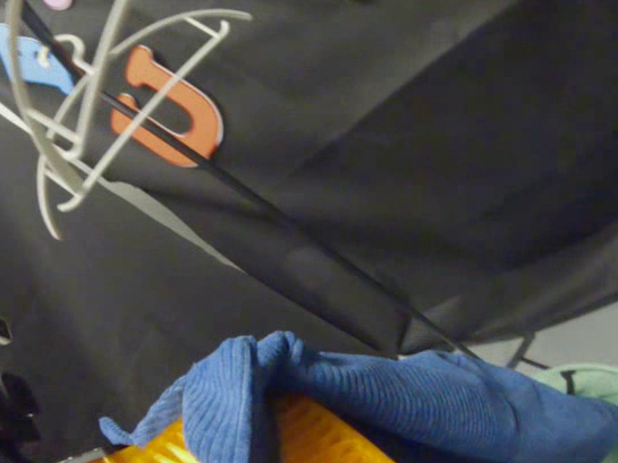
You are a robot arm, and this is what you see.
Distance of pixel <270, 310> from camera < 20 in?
no
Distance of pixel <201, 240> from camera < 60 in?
yes
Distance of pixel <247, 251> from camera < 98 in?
yes
